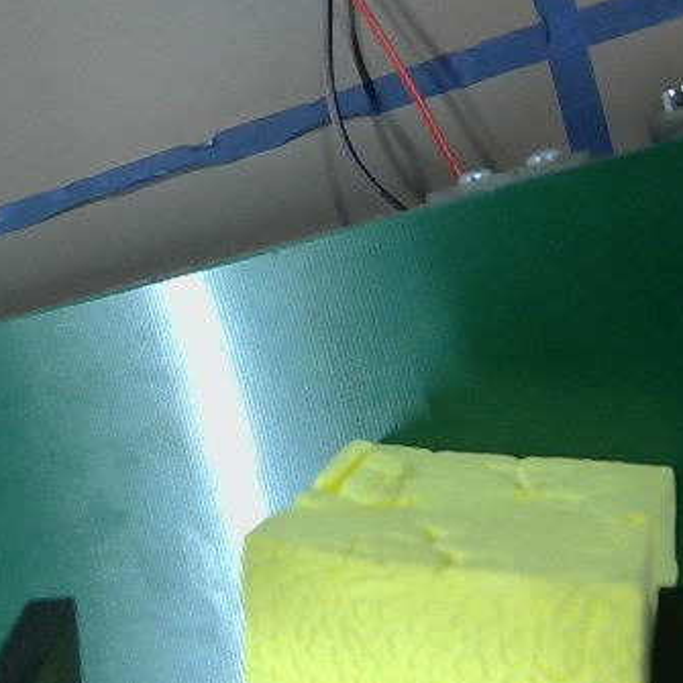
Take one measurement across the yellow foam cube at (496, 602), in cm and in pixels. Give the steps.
True size ≈ 5.9 cm
Opposite edges: (247, 602), (653, 602)
Size in pixels = 653 - 247 = 406 px
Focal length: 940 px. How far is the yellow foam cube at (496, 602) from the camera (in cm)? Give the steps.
Distance = focal length * true size / size in pixels = 940 * 5.9 / 406 = 13.7 cm
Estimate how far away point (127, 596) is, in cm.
22.2
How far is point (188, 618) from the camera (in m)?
0.215
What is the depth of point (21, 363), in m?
0.231
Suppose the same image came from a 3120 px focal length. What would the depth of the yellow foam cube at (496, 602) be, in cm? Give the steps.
Distance = focal length * true size / size in pixels = 3120 * 5.9 / 406 = 45.3 cm
